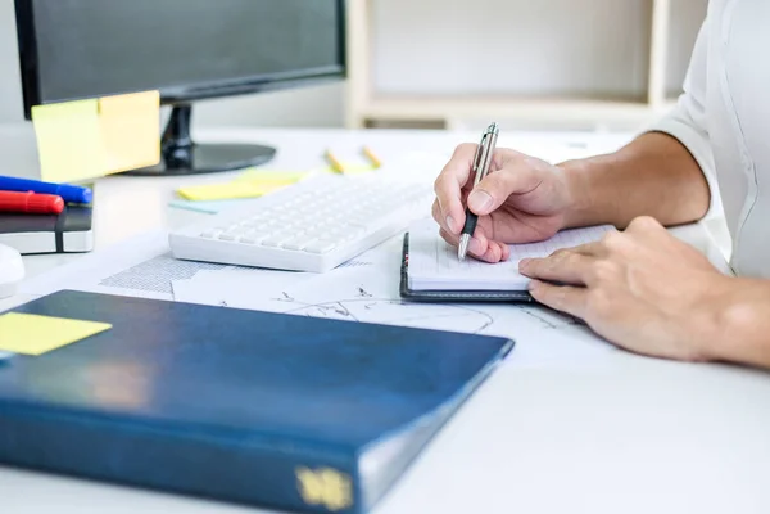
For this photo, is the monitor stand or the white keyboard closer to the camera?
The white keyboard
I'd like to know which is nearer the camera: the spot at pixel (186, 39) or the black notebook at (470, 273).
The black notebook at (470, 273)
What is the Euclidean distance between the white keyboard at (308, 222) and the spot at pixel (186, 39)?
~0.41 m
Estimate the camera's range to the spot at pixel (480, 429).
~1.07 m
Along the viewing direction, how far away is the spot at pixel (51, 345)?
~1.12 m
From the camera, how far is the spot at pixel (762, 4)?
~1.40 m
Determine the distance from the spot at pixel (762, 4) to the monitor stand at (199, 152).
~0.83 m
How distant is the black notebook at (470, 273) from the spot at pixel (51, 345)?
~0.37 m
